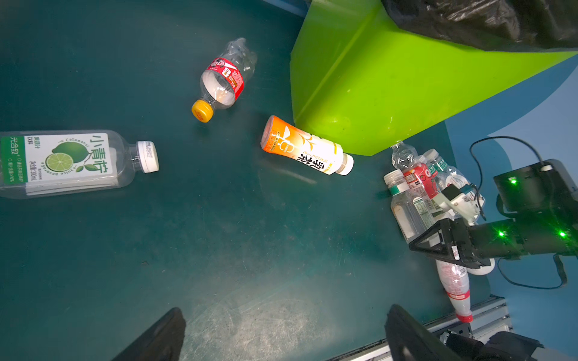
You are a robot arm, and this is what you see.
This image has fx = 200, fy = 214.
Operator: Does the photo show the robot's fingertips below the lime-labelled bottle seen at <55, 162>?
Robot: yes
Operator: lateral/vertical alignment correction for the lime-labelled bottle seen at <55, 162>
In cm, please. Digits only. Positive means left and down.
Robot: (26.1, -1.7)
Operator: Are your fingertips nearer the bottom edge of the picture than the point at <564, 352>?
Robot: no
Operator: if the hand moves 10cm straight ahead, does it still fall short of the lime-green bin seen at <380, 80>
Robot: yes
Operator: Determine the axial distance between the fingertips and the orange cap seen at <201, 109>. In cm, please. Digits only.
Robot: 27.1
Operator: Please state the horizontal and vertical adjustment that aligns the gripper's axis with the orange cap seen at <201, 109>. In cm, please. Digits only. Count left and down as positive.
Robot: (12.4, -5.9)
